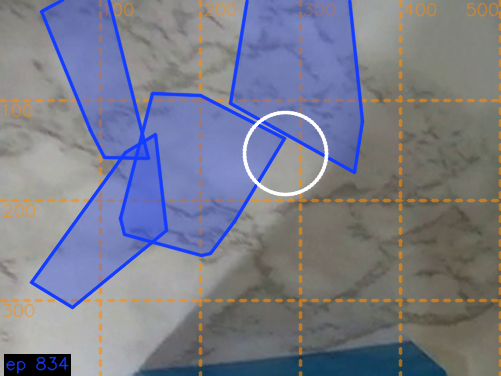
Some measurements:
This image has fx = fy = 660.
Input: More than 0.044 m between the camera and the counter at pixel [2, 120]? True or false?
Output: True.
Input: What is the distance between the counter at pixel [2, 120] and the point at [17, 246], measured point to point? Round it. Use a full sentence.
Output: Measured point to point, the counter at pixel [2, 120] and the point at [17, 246] are 0.02 m apart.
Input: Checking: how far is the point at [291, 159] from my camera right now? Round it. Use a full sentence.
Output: The z-distance from the camera to the point at [291, 159] is 0.11 m.
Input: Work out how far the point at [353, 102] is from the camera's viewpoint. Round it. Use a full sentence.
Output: The distance between the lens and the point at [353, 102] is 0.11 m.
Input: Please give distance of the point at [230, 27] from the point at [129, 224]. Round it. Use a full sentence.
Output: The estimated distance from the point at [129, 224] to the point at [230, 27] is 0.04 m.
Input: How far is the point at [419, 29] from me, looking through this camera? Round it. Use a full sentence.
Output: The distance between the lens and the point at [419, 29] is 0.11 m.
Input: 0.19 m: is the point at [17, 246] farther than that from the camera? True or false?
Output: False.
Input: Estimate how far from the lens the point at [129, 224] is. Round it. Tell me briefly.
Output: The scene depth at the point at [129, 224] is 0.11 m.
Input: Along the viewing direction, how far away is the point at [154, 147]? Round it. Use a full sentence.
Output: Measured from the camera, the point at [154, 147] is 0.11 m away.
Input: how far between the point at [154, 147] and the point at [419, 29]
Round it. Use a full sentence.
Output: A straight line from the point at [154, 147] to the point at [419, 29] would be 0.05 m long.
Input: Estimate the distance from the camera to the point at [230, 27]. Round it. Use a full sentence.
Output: Seen from the camera, the point at [230, 27] lies at a depth of 0.11 m.
